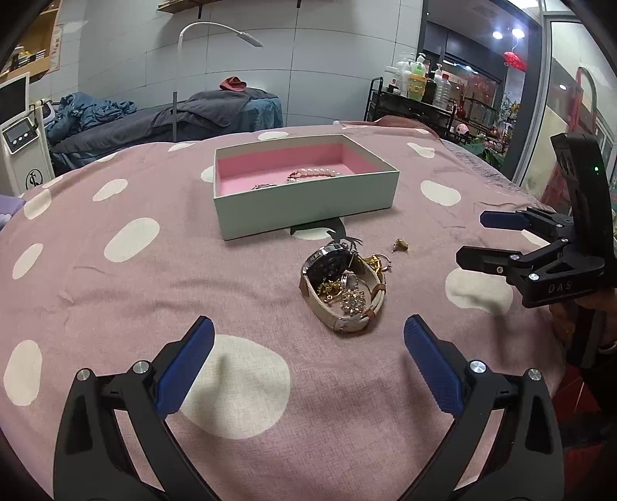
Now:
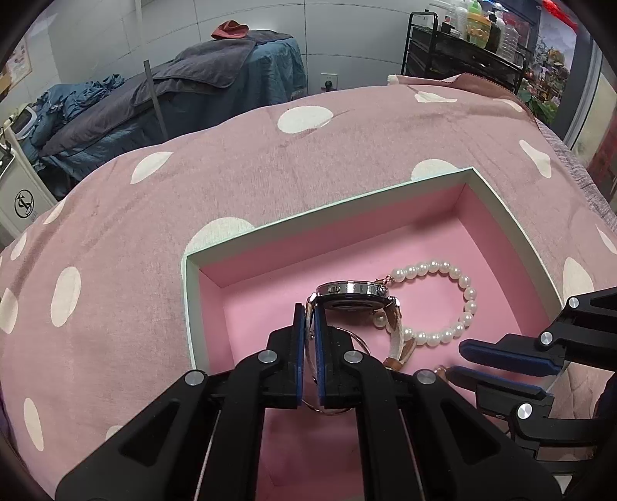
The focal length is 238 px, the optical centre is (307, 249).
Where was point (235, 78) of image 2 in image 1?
[232, 121]
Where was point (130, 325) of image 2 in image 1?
[166, 188]
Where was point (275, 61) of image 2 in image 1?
[261, 113]
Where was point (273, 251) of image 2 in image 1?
[249, 158]
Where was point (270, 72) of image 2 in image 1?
[256, 121]
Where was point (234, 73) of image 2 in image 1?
[232, 117]
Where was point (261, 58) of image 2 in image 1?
[252, 109]
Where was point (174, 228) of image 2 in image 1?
[199, 163]
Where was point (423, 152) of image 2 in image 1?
hidden
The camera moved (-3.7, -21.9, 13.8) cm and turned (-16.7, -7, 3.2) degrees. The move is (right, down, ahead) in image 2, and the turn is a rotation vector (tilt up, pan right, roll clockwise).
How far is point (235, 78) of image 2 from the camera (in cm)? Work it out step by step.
Match in image 1: (232, 121)
Lens distortion: too large to triangulate
Depth by eye ≈ 51.3 cm
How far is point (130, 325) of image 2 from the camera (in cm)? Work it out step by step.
Match in image 1: (166, 188)
Lens distortion: too large to triangulate
Depth by eye ≈ 13.9 cm
